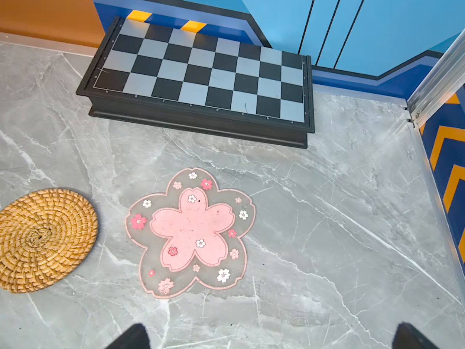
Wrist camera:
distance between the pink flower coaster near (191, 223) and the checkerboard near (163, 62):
22.7 cm
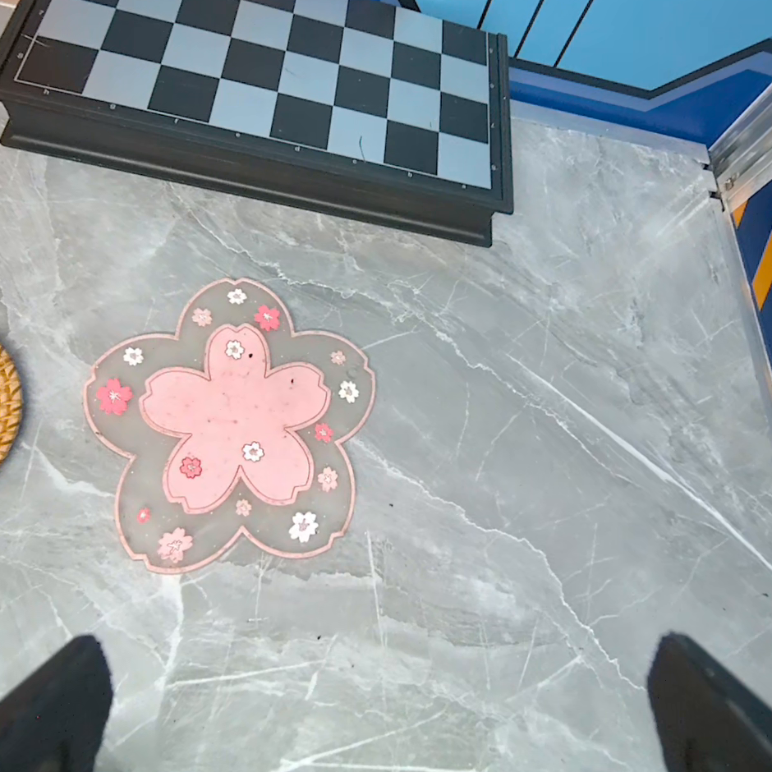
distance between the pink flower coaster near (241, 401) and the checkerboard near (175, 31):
22.6 cm
